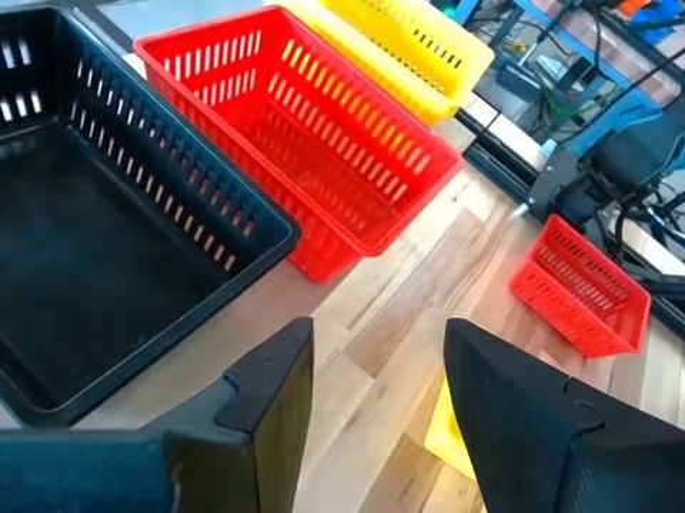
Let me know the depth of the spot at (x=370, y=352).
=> 418 mm
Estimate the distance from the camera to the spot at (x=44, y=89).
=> 221 mm
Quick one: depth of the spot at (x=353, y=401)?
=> 385 mm
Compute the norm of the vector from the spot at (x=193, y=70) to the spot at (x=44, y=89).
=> 77 mm
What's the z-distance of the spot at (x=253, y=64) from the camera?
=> 306 mm
